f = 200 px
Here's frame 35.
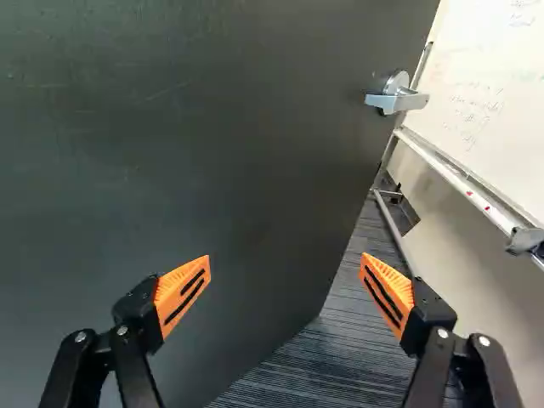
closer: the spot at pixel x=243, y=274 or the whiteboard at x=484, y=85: the spot at pixel x=243, y=274
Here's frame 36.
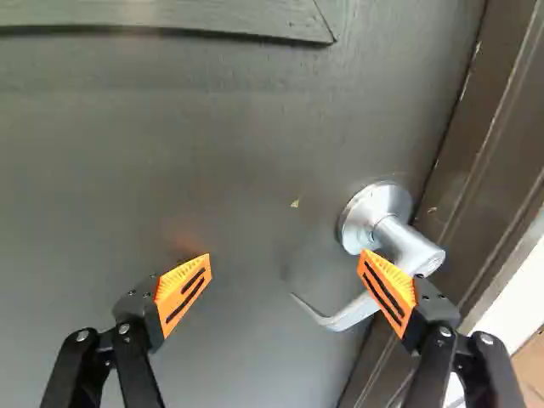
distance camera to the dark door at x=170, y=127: 122 mm
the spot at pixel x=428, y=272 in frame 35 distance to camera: 1176 mm
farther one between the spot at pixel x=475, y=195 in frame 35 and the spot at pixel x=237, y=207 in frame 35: the spot at pixel x=475, y=195 in frame 35
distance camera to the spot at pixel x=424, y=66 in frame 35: 1332 mm
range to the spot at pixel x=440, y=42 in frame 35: 1194 mm
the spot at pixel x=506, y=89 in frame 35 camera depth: 748 mm
